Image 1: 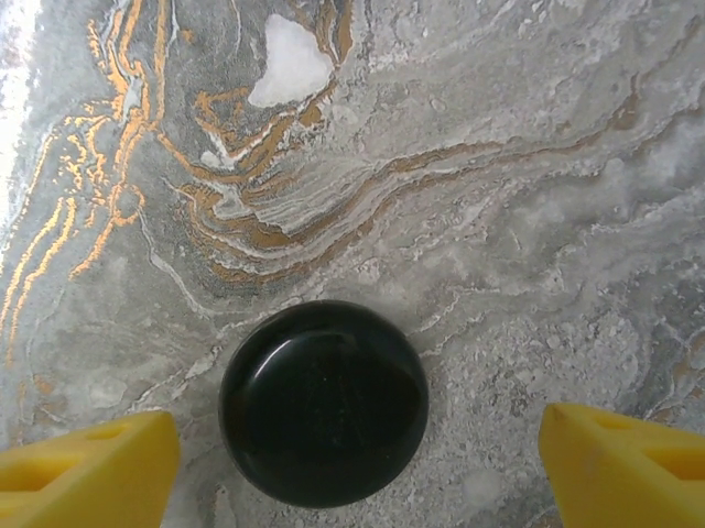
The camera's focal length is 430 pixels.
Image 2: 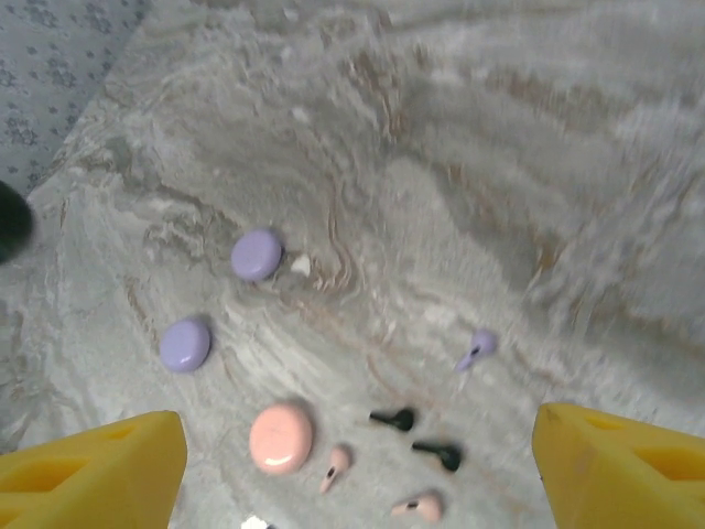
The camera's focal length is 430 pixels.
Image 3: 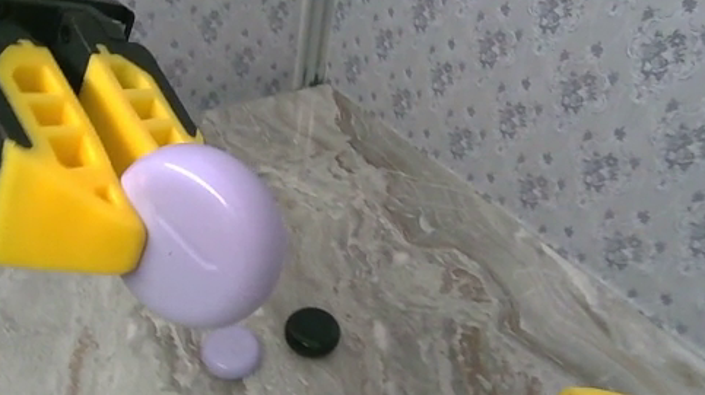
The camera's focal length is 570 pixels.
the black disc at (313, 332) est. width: 49 millimeters.
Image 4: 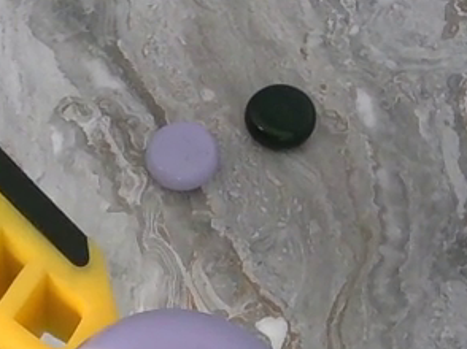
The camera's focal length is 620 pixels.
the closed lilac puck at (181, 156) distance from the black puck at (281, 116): 75 millimeters.
